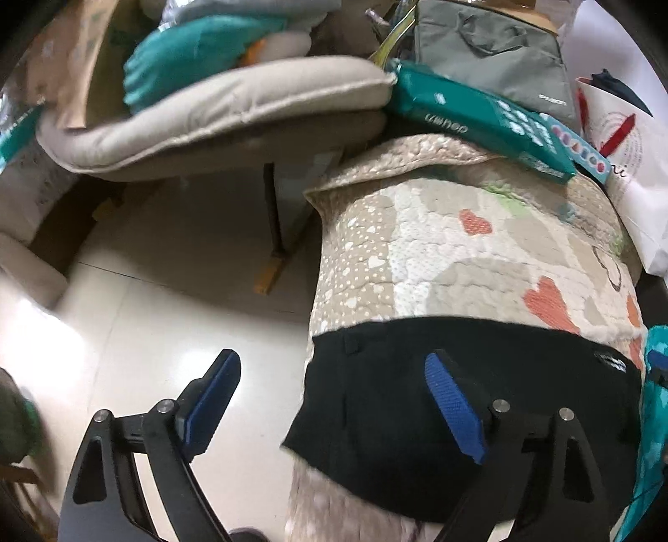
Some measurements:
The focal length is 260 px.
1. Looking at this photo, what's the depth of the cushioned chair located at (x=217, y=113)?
Roughly 0.195 meters from the viewpoint.
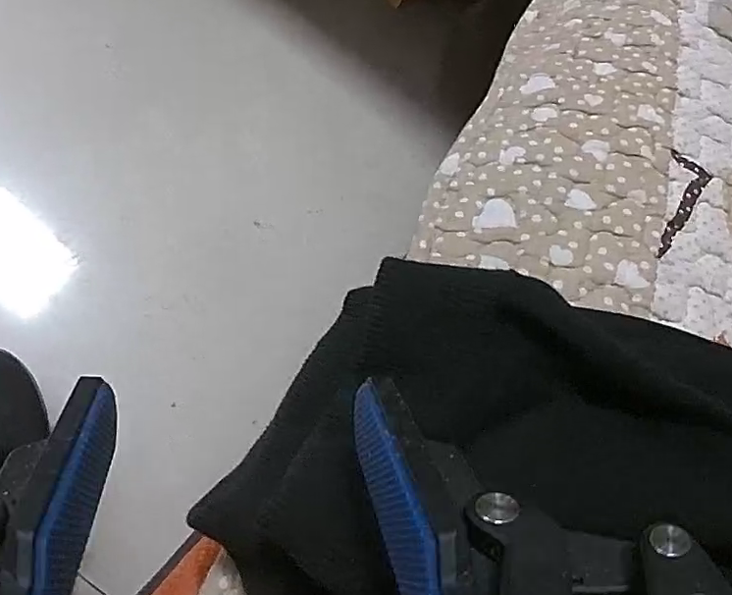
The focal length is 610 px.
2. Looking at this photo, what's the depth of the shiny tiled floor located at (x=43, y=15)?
Roughly 0.493 meters from the viewpoint.
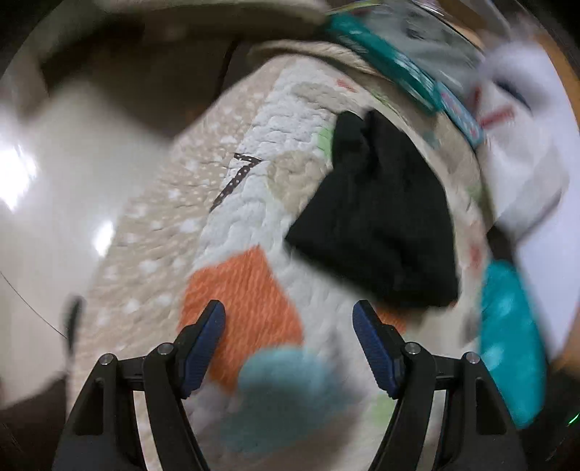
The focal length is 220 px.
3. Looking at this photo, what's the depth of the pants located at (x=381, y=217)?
Roughly 0.137 meters from the viewpoint.
